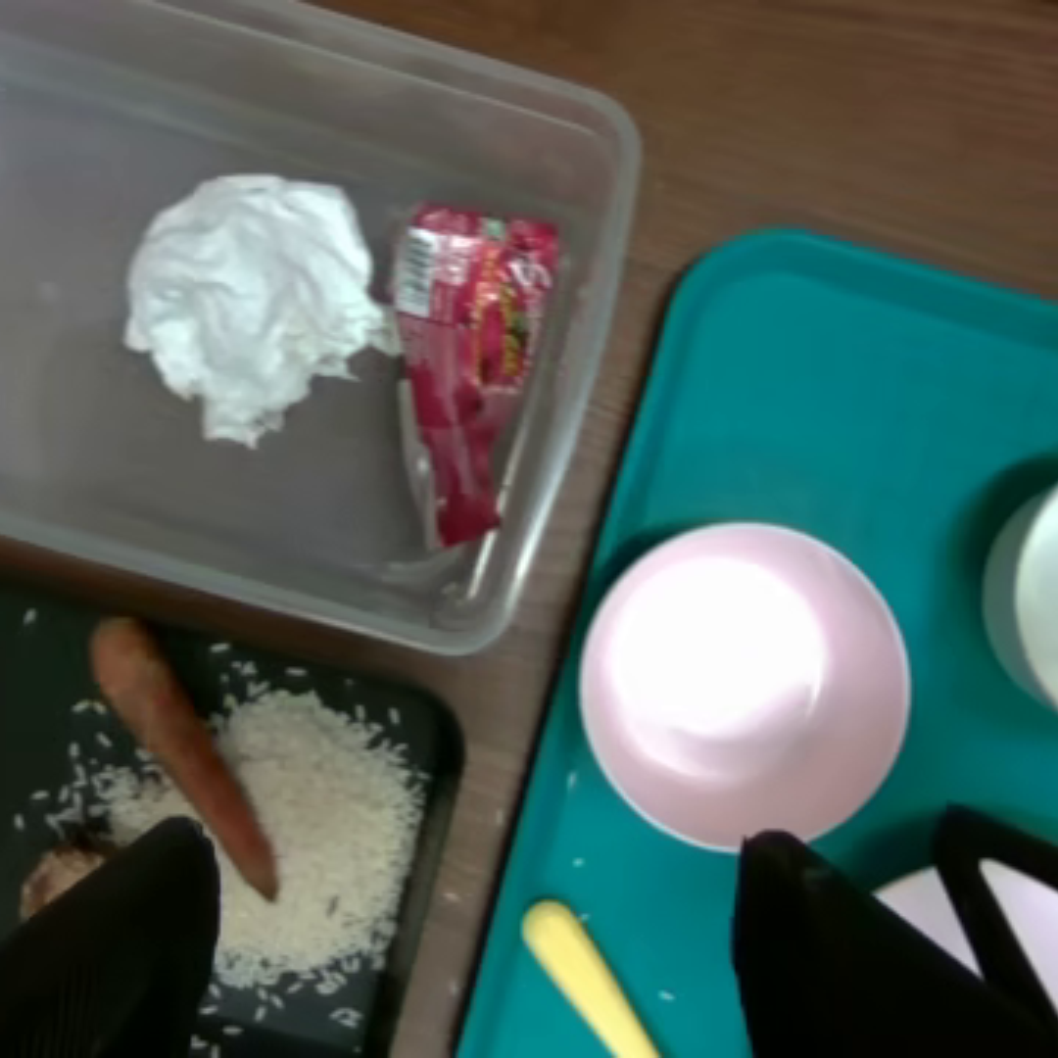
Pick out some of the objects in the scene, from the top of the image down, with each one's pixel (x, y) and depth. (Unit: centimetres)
- red snack wrapper: [471, 292]; 37.9 cm
- crumpled white tissue: [245, 292]; 34.1 cm
- orange carrot: [127, 665]; 36.6 cm
- pink bowl: [739, 680]; 38.7 cm
- white rice pile: [339, 806]; 38.6 cm
- yellow utensil handle: [556, 936]; 38.1 cm

